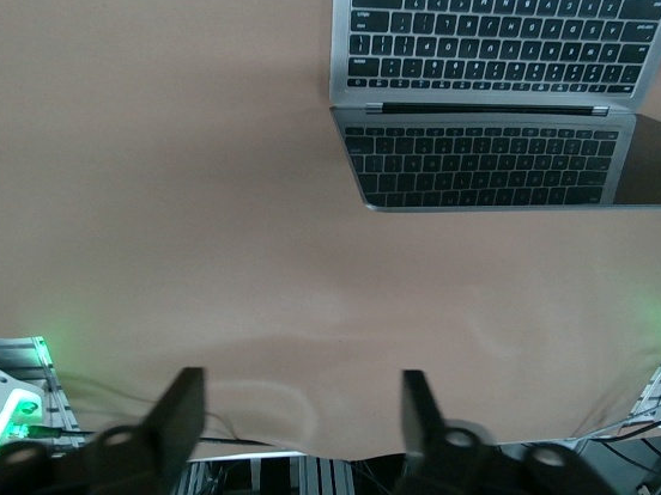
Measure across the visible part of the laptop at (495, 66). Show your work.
Physical size: about 30.2 cm
Endpoints: (331, 66), (658, 66)
Size in the image = 658 - 331 = 327 px
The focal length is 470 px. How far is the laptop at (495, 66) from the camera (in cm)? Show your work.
Distance from the camera = focal length * physical size / size in the image = 470 * 30.2 / 327 = 43.4 cm
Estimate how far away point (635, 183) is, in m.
0.28
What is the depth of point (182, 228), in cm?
46.5
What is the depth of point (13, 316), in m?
0.50
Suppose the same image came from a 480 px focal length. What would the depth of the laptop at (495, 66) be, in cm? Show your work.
Distance from the camera = focal length * physical size / size in the image = 480 * 30.2 / 327 = 44.3 cm
